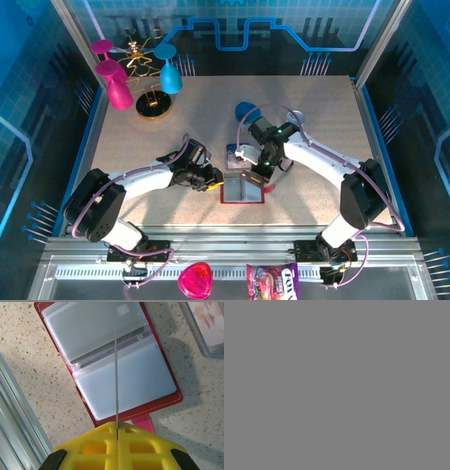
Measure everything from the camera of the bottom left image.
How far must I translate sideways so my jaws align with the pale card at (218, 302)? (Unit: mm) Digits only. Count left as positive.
-79
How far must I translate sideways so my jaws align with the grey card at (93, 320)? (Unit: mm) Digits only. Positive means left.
23
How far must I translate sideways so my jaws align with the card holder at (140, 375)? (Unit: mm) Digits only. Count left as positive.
-24
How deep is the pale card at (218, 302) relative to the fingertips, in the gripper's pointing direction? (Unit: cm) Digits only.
7.3
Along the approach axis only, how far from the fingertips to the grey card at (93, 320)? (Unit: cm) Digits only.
10.2
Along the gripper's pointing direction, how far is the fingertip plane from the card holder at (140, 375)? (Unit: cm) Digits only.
8.2
